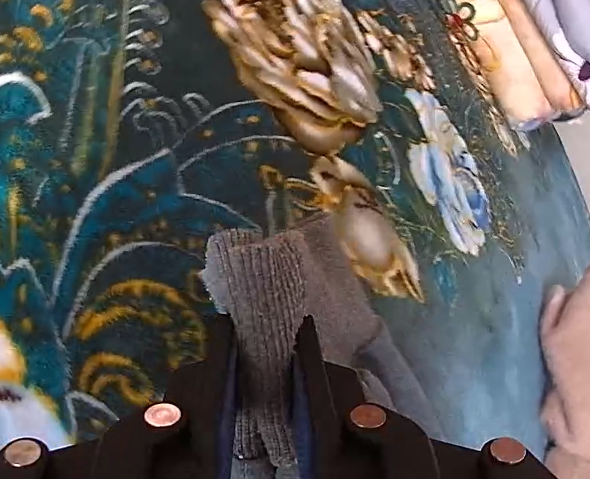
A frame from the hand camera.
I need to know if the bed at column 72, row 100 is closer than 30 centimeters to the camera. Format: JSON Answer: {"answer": true}
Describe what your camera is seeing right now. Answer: A dark gripper is at a grey ribbed piece of fabric lying on a teal, floral-patterned cloth surface, with other soft items at the right edge.
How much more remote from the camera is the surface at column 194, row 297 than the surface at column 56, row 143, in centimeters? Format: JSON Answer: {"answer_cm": 3.3}
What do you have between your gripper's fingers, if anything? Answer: A grey ribbed piece of fabric
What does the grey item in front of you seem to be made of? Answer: It seems to be made of soft, ribbed knit fabric.
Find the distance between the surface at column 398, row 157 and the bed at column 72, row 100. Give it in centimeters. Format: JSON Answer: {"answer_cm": 29.0}
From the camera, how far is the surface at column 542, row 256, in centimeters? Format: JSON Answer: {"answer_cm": 66.6}
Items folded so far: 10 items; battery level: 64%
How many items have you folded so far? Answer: I have folded 10 items so far.
